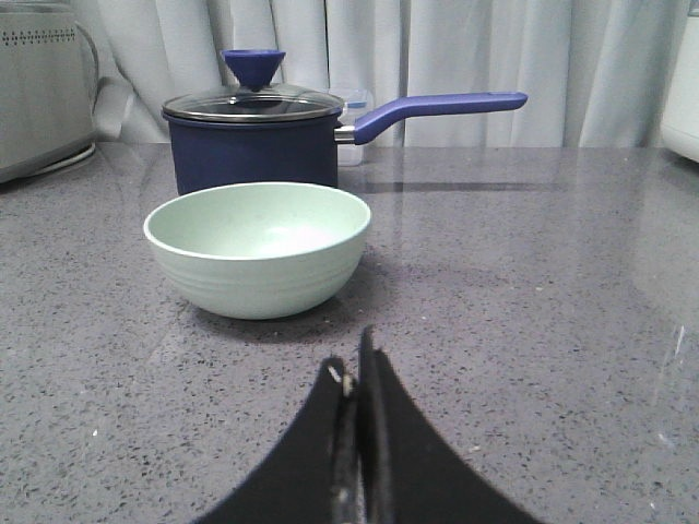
If I'm looking through this camera, how far away is the point at (530, 20)? Reply in plain English.
The camera sees the point at (530, 20) at a depth of 66.4 cm.

Less than 96 cm from the camera: is that where the green bowl is?
yep

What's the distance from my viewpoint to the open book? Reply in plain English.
No open book in view, so I can't say.

